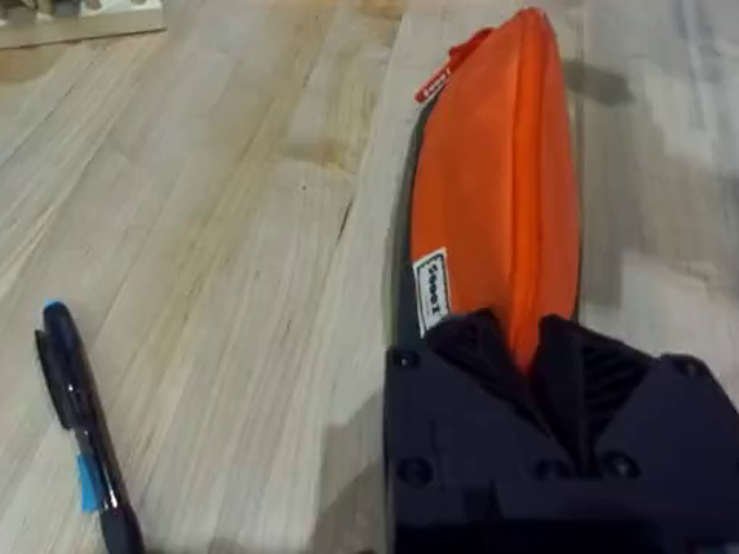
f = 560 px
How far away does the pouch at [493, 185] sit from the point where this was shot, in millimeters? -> approximately 203mm
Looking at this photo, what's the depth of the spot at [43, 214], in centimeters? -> approximately 27.6cm
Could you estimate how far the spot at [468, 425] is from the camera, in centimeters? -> approximately 13.8cm
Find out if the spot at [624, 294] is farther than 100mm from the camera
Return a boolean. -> true
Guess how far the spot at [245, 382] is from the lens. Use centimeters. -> approximately 24.8cm
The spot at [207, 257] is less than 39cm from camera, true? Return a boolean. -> true
